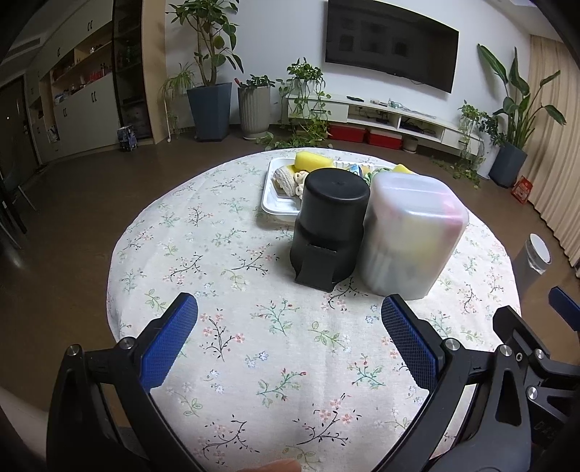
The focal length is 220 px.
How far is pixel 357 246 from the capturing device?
0.783ft

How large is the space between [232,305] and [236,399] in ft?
0.35

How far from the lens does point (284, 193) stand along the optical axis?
392 millimetres

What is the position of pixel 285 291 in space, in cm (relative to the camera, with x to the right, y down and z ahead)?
(-0.4, 6.9, 25.2)

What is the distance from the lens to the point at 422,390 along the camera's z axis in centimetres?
15.6

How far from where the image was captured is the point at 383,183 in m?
0.21

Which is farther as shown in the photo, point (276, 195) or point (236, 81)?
point (236, 81)

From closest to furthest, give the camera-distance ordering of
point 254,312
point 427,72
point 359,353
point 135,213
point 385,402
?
point 385,402 < point 359,353 < point 254,312 < point 135,213 < point 427,72

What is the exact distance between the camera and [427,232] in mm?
180

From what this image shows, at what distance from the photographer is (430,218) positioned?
0.17 m

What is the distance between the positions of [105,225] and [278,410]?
4.738 feet

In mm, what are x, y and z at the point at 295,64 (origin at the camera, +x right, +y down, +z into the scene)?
(61, -1398, 1494)

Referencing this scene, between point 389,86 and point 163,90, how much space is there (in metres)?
2.22

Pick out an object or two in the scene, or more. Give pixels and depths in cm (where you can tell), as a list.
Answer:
- frosted plastic container [409, 236]: 18.8 cm
- round table [232, 326]: 21.6 cm
- yellow sponge [311, 162]: 37.4 cm
- white tray [279, 207]
- black cylindrical container [330, 228]: 21.2 cm

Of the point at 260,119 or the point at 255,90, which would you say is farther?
the point at 260,119

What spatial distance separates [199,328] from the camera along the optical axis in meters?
0.21

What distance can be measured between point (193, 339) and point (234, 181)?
12.46 inches

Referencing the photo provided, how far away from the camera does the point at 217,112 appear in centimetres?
167.7
